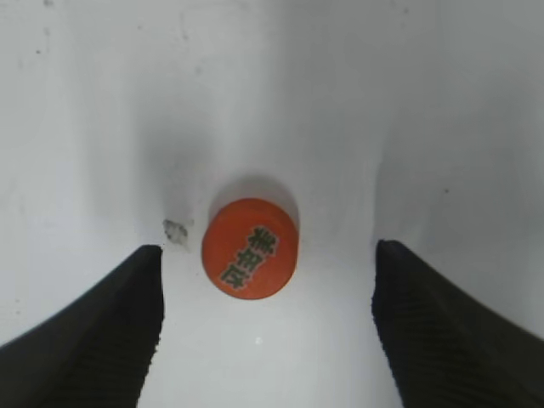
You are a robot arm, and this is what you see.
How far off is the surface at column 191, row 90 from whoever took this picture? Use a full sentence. The surface at column 191, row 90 is at a depth of 12 centimetres.
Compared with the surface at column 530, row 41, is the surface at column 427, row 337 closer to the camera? yes
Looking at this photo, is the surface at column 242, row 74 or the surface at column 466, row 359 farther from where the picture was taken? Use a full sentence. Ranking the surface at column 242, row 74 and the surface at column 466, row 359 by depth, the farther comes out as the surface at column 242, row 74.
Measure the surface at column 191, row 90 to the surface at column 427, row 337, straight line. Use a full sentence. A string stretched from the surface at column 191, row 90 to the surface at column 427, row 337 would measure 9 centimetres.
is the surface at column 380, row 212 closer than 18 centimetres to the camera yes
